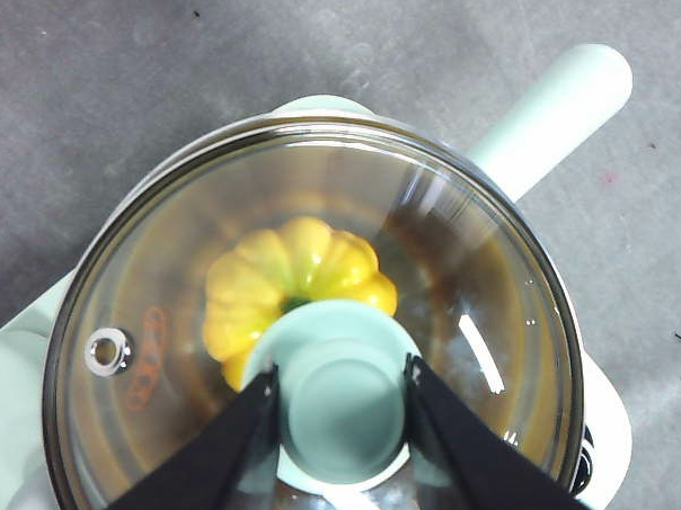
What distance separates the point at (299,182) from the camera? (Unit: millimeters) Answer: About 170 mm.
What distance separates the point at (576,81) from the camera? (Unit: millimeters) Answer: About 199 mm.
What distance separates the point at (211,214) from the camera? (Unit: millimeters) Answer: About 168 mm.
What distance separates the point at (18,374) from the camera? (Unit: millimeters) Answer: About 203 mm.
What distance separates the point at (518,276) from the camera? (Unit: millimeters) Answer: About 168 mm.
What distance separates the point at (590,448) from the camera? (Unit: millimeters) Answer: About 246 mm.
